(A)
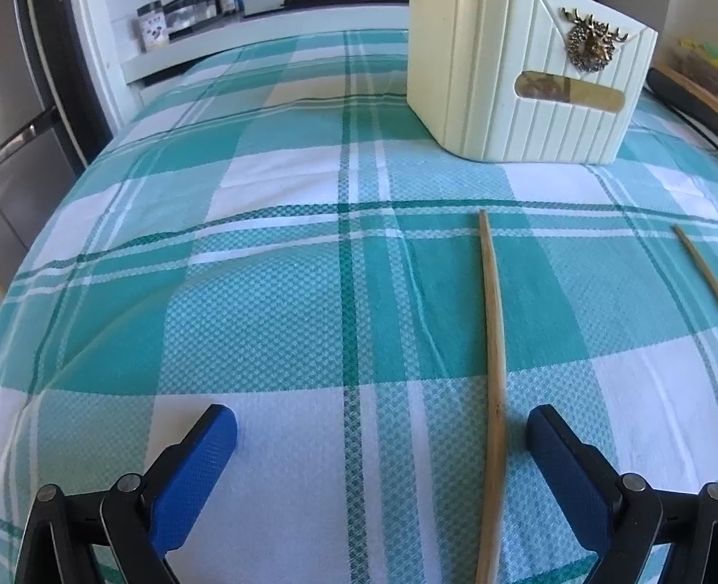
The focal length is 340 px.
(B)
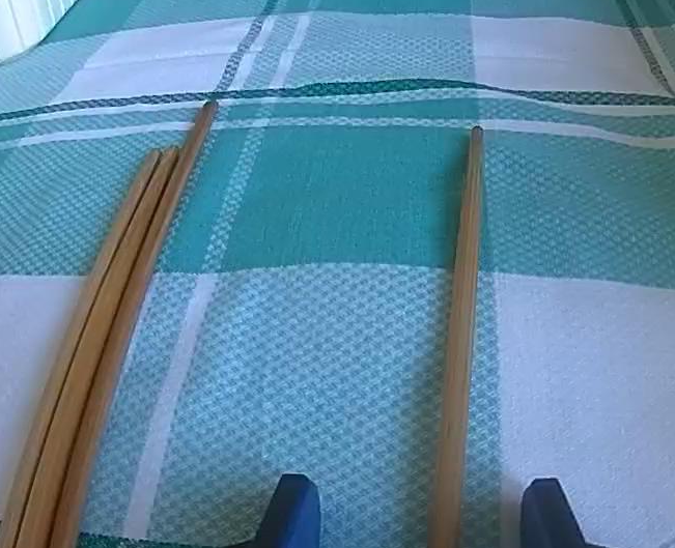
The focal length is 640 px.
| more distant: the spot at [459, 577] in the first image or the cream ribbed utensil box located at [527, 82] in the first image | the cream ribbed utensil box located at [527, 82] in the first image |
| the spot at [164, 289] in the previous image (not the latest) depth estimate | 5.8 inches |
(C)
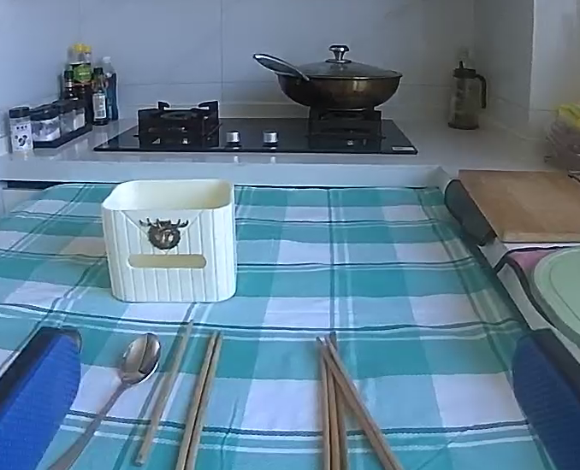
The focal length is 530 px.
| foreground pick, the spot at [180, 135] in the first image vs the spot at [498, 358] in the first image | the spot at [498, 358] in the first image |
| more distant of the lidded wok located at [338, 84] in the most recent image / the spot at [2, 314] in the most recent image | the lidded wok located at [338, 84] in the most recent image |
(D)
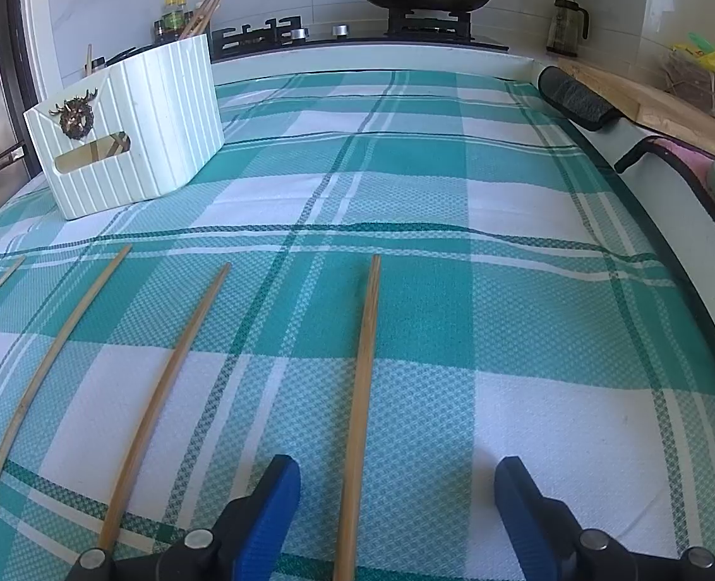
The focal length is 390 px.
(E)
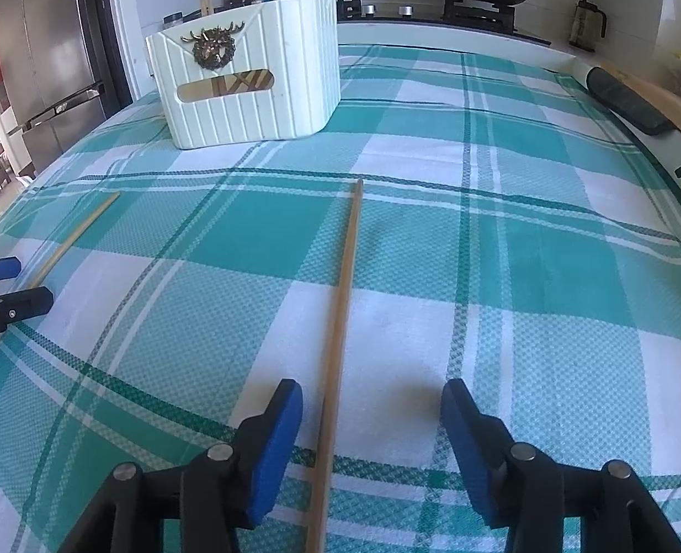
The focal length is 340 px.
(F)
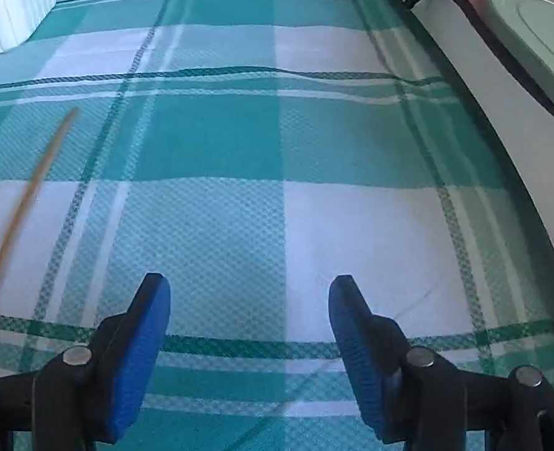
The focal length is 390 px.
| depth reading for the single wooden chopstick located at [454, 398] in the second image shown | 5.3 inches |
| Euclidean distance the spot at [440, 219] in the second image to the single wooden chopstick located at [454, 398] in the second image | 2.3 inches |
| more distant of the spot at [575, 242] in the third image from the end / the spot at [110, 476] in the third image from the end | the spot at [575, 242] in the third image from the end |
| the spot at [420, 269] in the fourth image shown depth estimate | 7.3 inches |
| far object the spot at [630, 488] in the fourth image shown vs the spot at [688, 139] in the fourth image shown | the spot at [688, 139] in the fourth image shown |
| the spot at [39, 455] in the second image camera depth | 5.1 inches |
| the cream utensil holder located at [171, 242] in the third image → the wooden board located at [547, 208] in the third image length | 21.1 inches |
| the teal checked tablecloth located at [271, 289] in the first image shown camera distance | 5.6 inches |
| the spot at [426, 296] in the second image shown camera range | 6.2 inches |
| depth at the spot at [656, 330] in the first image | 4.6 inches |
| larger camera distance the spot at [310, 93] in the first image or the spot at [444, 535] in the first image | the spot at [310, 93] in the first image |
